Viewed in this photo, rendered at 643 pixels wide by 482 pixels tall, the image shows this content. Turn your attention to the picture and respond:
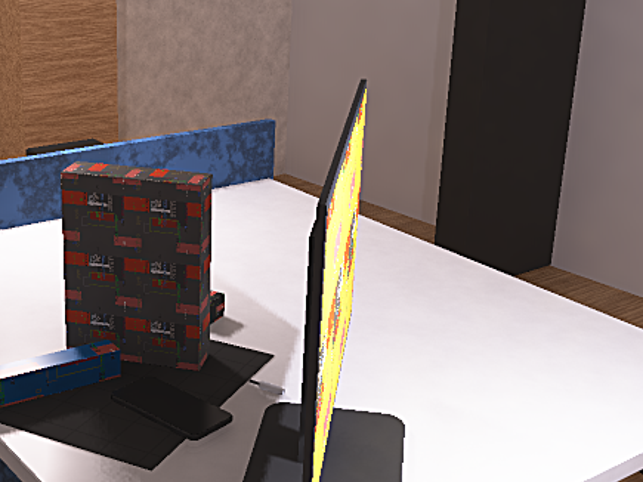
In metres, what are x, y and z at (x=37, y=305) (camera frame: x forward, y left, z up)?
(1.573, 0.429, -0.098)

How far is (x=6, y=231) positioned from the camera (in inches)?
73.47

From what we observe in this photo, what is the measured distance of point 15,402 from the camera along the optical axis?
1286mm

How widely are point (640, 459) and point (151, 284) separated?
63.0 centimetres

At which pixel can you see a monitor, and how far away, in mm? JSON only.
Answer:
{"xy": [355, 433], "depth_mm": 1261}

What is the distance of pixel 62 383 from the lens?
4.331 ft

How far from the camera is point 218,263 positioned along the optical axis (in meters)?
1.77

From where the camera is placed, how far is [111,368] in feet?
4.46

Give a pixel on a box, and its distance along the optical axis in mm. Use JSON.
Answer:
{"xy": [138, 260], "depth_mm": 1362}

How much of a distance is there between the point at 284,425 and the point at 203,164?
0.96m

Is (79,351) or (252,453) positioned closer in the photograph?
(252,453)

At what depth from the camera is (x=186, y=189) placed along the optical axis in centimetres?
131.7

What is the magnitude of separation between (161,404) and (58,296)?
15.52 inches

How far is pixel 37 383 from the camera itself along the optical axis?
51.08 inches

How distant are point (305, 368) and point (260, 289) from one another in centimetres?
53.9

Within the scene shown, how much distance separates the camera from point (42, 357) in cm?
132.4

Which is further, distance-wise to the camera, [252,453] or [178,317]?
[178,317]

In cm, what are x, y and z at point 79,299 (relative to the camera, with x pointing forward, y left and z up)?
(139.6, 32.4, -7.9)
